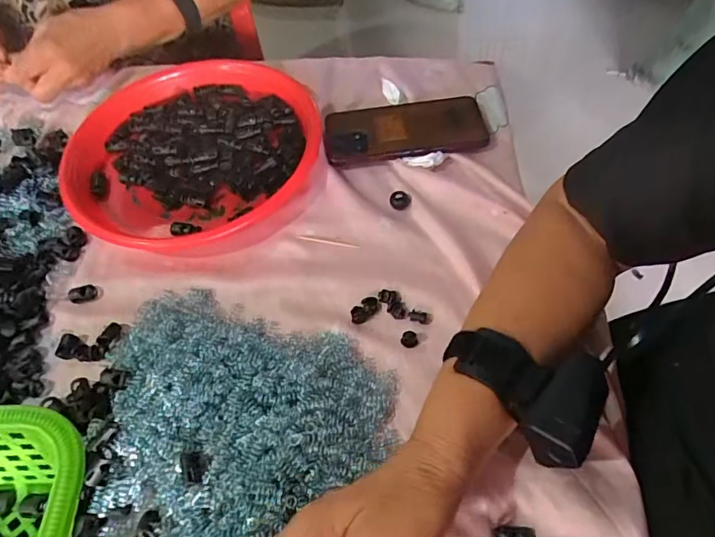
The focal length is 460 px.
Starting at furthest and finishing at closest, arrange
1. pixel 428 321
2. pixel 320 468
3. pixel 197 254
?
pixel 197 254 → pixel 428 321 → pixel 320 468

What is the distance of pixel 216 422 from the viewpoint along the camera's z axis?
12.59 inches

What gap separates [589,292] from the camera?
1.010 ft

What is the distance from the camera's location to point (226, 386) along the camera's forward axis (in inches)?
13.15

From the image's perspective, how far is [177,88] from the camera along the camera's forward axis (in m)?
0.538

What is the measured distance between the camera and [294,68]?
550 mm

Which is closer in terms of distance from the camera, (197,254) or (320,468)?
(320,468)

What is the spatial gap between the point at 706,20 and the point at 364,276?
1.193 meters

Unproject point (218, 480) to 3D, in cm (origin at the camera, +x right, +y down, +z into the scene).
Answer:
(-8.9, 13.6, 30.0)

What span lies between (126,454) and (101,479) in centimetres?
1.9

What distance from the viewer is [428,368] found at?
352 millimetres

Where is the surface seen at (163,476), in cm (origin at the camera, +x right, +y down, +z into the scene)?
(-12.8, 13.7, 30.8)

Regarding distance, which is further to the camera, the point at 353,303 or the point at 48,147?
the point at 48,147

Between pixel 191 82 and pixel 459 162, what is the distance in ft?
1.061

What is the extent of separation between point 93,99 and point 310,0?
1.303 m

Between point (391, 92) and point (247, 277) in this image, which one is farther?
point (391, 92)

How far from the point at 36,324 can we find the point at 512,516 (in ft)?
1.313

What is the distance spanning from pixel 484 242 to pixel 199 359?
25.2cm

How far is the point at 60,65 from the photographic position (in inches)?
21.03

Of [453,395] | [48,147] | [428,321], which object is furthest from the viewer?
[48,147]

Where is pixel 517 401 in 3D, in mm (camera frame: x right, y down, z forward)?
(98, 81, 278)

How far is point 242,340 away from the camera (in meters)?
0.359

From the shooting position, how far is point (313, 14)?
1584 mm
